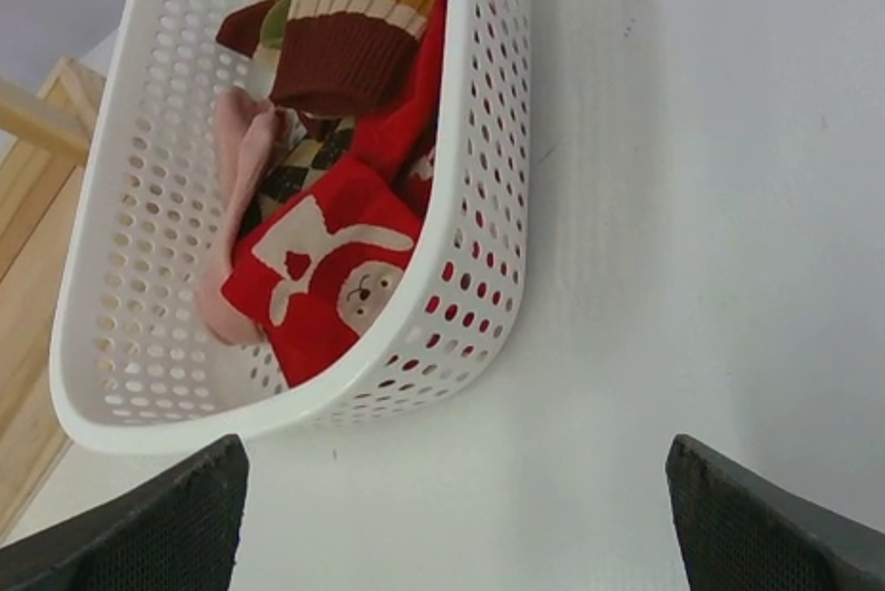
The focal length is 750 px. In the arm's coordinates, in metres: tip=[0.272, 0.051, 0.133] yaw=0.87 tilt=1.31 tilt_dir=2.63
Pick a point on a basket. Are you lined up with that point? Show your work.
Basket: at (142, 379)
Spot straight below the gripper: (680, 528)
Gap right in the image ≈ -0.244 m
Gap up in the image ≈ 0.088 m
Image right, in the arm's axes = (cos(yaw), sin(yaw)) = (cos(0.87), sin(0.87)) = (0.645, 0.764)
Image up, in the arm's axes = (-sin(yaw), cos(yaw)) = (-0.764, 0.645)
Move = gap right × image right + gap up × image up = -0.244 × (0.645, 0.764) + 0.088 × (-0.764, 0.645) = (-0.225, -0.130) m
Goal = tip + move = (0.272, 0.051) + (-0.225, -0.130) = (0.047, -0.079) m
Distance to move = √((-0.225)² + (-0.130)²) = 0.260 m
Lined up (within 0.02 m)? 0.260 ≥ 0.02, so no
